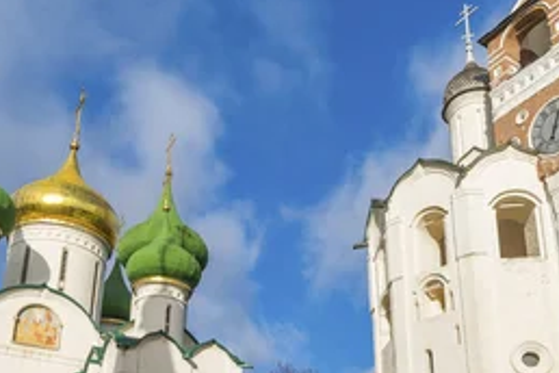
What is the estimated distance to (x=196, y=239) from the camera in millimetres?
32185

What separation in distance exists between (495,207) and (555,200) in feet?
4.44

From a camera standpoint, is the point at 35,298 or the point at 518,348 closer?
the point at 518,348

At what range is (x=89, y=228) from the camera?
30455 mm

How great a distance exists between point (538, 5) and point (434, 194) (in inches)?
227

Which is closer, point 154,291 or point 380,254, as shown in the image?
point 380,254

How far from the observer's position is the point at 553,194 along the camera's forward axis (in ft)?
56.4

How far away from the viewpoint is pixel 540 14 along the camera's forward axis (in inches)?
787

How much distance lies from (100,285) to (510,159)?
18.0 metres

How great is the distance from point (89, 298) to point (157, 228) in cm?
386

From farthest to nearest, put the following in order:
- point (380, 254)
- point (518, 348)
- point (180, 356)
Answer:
point (180, 356) → point (380, 254) → point (518, 348)

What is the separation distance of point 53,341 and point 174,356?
392 centimetres

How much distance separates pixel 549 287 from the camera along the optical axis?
16.5 metres

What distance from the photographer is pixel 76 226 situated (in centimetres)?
3028

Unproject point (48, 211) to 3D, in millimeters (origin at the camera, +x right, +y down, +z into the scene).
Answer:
(-8302, 906, 30205)

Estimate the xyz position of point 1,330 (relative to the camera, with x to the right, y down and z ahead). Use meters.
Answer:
(-8.42, 4.41, 25.54)

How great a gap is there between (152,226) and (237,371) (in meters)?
8.21

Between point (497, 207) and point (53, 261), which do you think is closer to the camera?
point (497, 207)

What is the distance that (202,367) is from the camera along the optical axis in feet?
85.6

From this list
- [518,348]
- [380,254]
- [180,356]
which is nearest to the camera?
[518,348]

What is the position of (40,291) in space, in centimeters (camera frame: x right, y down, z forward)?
(-755, 335, 2651)

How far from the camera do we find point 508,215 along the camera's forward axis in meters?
19.2

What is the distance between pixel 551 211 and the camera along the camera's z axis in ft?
56.3
